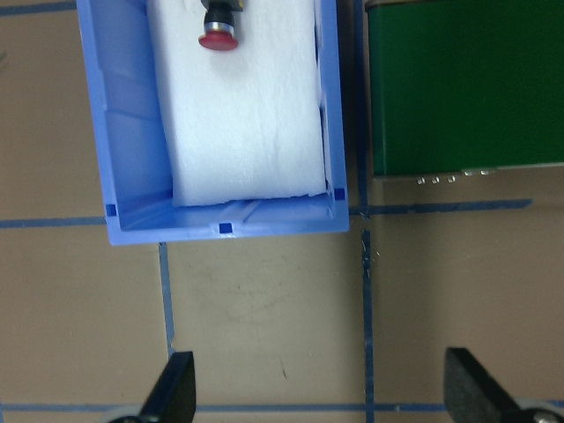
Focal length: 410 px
Q: Estimate the left/right move needed to align the gripper with the blue bin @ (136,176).
A: left: 0.142m
Q: Need depth of the blue bin from the camera.
A: approx. 0.354m
Q: As seen by the hand camera, should the hand move up or down to line up on the blue bin?
A: up
